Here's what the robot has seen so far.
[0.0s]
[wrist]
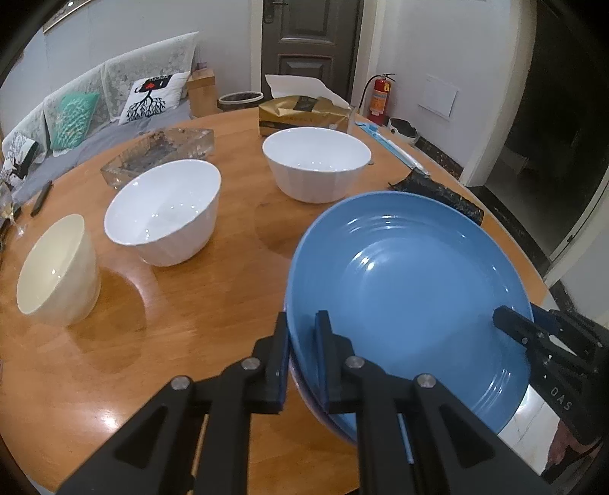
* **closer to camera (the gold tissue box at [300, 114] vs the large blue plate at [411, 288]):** large blue plate
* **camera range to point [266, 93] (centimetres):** 165.2
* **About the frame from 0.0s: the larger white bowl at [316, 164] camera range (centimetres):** 29.2
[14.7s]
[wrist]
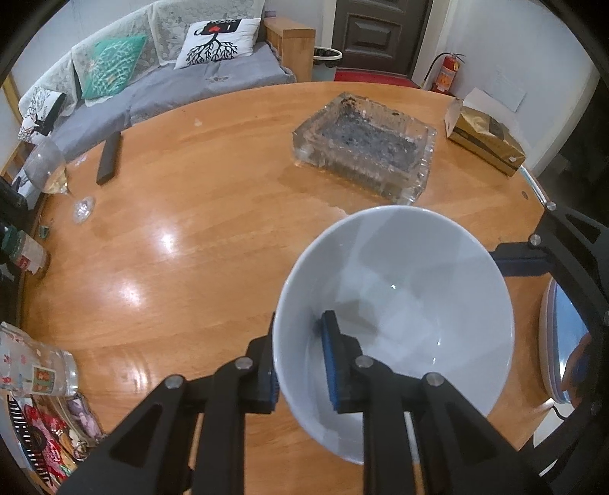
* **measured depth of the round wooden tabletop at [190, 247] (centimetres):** 21.7
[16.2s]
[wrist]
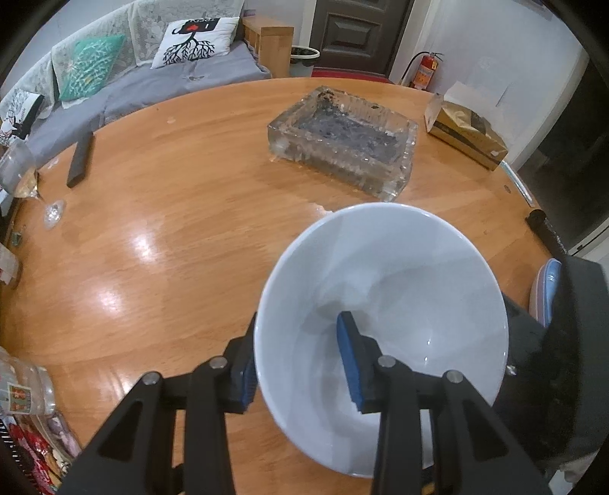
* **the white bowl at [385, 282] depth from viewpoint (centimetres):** 15.0
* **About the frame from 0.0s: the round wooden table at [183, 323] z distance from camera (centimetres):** 17.5
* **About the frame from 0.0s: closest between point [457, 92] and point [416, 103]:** point [457, 92]
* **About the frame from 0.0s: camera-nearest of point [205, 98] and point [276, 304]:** point [276, 304]
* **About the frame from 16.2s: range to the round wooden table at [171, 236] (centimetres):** 19.6
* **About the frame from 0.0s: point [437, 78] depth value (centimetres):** 112.8
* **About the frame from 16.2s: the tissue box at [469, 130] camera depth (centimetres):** 28.8
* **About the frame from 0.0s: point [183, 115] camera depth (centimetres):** 84.9
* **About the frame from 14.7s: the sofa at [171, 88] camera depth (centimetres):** 63.6
